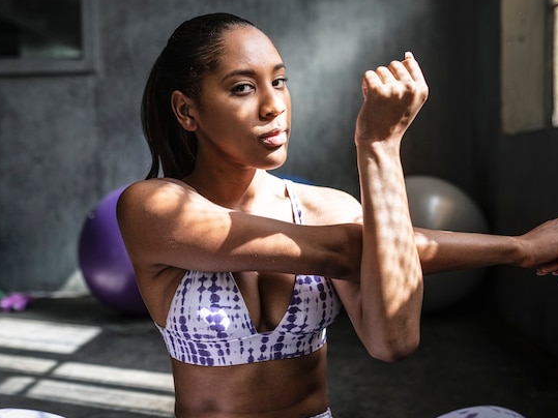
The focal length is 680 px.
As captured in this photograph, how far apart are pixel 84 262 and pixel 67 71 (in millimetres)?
1504

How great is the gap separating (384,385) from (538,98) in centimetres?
176

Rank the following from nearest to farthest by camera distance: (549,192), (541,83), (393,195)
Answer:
(393,195)
(549,192)
(541,83)

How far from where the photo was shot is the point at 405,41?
4.43 m

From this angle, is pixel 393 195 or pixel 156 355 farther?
pixel 156 355

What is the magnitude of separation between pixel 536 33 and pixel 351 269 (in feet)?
9.04

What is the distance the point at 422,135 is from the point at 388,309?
3527 mm

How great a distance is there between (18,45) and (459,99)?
2939mm

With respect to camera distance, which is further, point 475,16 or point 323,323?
point 475,16

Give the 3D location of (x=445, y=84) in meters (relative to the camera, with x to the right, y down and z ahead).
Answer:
(1.08, -0.81, 4.42)

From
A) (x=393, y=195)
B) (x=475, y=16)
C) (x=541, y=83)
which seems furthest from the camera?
(x=475, y=16)

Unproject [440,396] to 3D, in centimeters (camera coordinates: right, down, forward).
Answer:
(58, 67, 243)

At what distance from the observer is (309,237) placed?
44.7 inches

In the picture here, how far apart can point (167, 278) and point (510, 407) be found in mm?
1563

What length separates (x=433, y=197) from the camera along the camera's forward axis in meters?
3.46

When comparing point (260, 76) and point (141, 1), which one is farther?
point (141, 1)

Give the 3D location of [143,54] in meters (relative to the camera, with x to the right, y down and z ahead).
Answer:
(-0.90, -1.03, 4.50)

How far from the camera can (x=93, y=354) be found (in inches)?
121

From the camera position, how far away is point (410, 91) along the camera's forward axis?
1.04 m

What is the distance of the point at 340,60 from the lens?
4449 millimetres

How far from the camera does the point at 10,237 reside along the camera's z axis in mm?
4519

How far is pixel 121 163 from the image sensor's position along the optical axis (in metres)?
4.53

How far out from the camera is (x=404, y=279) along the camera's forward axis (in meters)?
1.09
